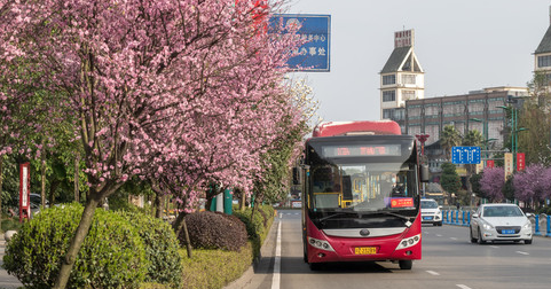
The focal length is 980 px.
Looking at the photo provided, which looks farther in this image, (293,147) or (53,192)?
(53,192)

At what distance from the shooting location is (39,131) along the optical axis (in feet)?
37.5

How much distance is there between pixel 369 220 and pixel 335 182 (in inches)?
48.5

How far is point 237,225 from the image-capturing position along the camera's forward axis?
73.8ft

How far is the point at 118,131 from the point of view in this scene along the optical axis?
10.8m

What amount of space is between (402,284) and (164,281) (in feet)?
23.7

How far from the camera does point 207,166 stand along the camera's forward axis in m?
17.0

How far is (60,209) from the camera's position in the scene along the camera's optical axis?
11.7 meters

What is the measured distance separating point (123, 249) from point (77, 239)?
117 centimetres

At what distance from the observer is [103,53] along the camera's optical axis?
10.8 metres

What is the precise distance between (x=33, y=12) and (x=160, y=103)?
169cm

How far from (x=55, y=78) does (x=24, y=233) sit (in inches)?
72.5

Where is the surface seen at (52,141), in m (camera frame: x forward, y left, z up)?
(11.96, 2.72, 0.03)

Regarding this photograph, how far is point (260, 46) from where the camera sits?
44.5ft

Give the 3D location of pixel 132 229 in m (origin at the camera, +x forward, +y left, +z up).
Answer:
(11.79, 1.72, -1.02)

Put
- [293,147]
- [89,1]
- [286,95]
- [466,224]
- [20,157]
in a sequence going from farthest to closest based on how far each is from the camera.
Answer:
1. [466,224]
2. [20,157]
3. [293,147]
4. [286,95]
5. [89,1]

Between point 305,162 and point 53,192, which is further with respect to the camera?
point 53,192

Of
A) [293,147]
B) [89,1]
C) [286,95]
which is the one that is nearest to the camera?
[89,1]

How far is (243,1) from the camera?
11657 mm

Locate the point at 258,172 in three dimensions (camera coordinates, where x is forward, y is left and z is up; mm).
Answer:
(23214, 405, -662)

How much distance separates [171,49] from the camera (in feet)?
36.4

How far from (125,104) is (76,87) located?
1038 mm
